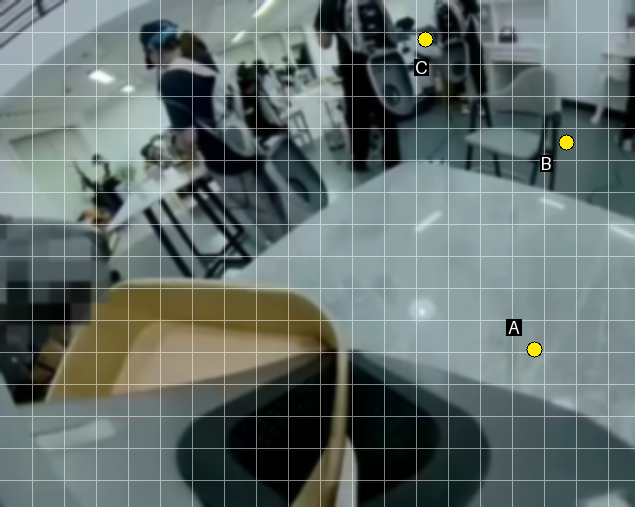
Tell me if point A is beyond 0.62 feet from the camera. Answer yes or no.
Yes

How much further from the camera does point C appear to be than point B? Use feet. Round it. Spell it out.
Three feet

